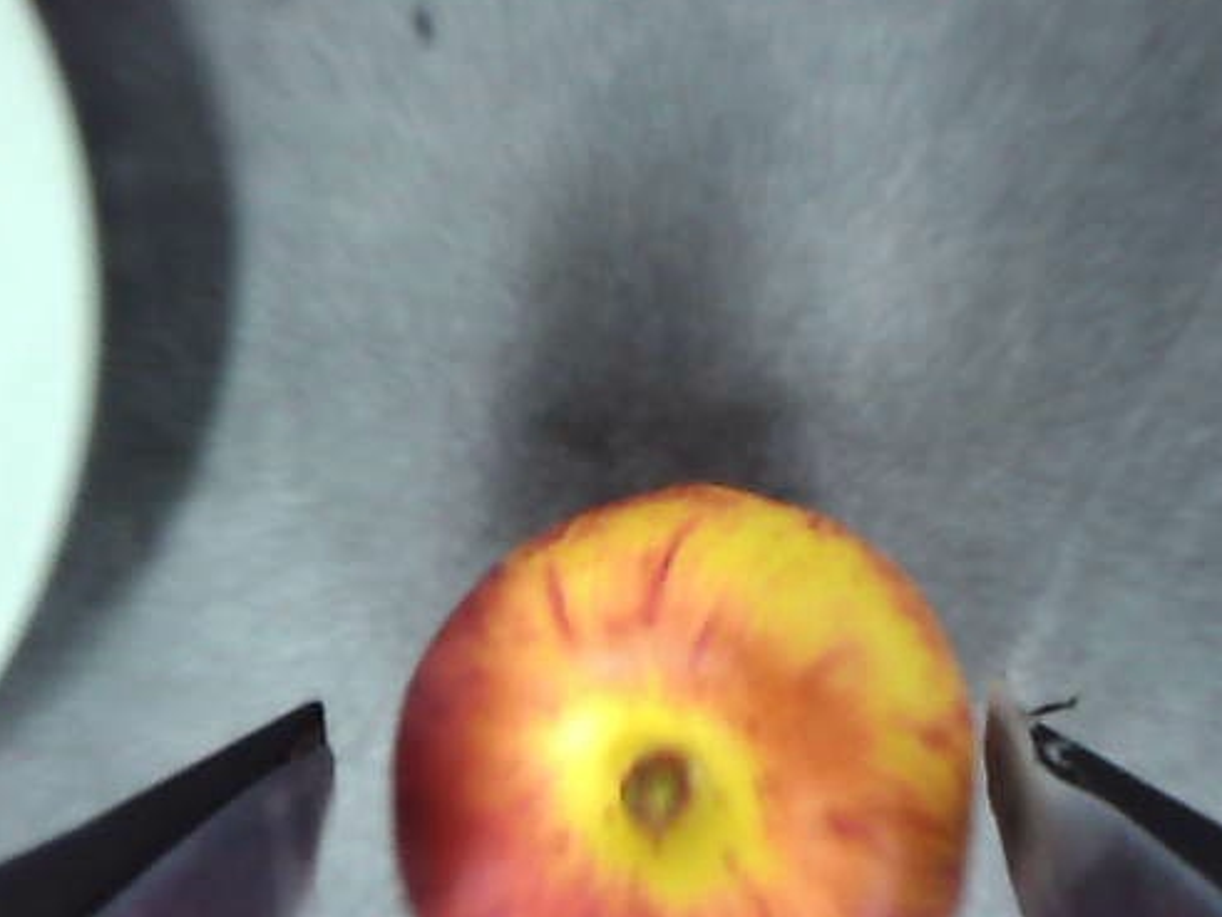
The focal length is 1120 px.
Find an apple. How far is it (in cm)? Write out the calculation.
Pixel: (684, 746)
Opposite edges: (397, 799), (970, 773)
Size in pixels = √((970 − 397)² + (799 − 773)²) = 574 px
True size ≈ 6.4 cm
Distance = focal length × true size ÷ size in pixels = 1120 × 6.4 ÷ 574 = 12.5 cm
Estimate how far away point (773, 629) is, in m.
0.120
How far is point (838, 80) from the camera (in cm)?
17.9
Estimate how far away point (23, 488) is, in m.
0.168
